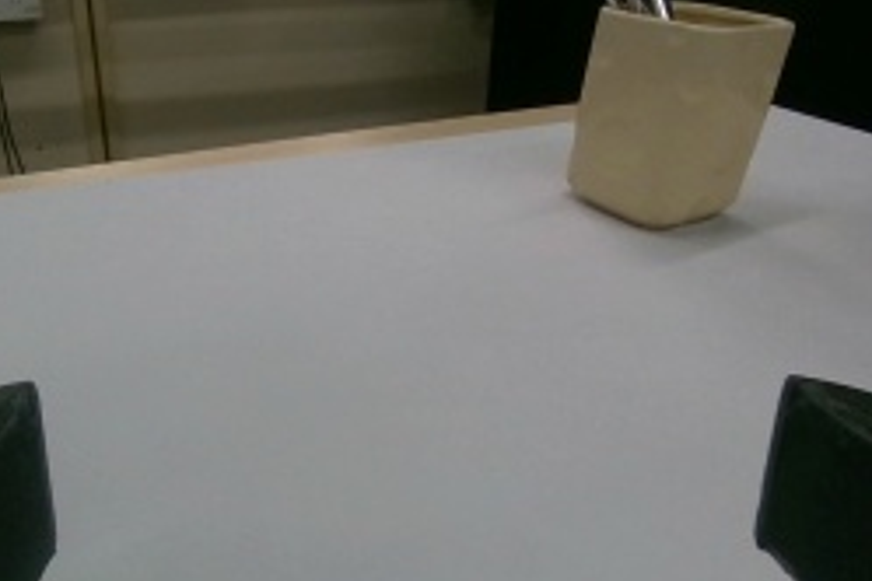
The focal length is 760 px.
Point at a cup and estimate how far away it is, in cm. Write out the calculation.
Position in the image: (677, 106)
Endpoints: (581, 90), (755, 133)
Apparent size = √((755 − 581)² + (133 − 90)²) = 179 px
Real size ≈ 9.6 cm
Distance = focal length × real size ÷ apparent size = 760 × 9.6 ÷ 179 = 40.8 cm
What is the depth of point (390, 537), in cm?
22.9
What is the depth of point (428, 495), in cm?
24.4
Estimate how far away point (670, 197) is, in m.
0.418
